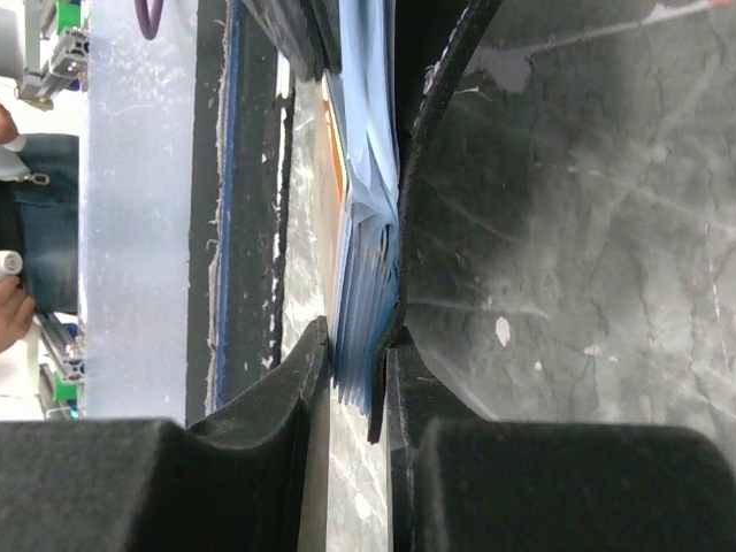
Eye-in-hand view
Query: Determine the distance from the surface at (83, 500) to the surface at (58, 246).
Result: Roughly 1.042 m
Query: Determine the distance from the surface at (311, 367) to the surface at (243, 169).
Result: Roughly 0.212 m
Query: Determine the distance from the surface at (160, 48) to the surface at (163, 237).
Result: Roughly 0.152 m
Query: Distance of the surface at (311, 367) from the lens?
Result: Roughly 0.105 m
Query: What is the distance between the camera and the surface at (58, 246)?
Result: Roughly 0.915 m
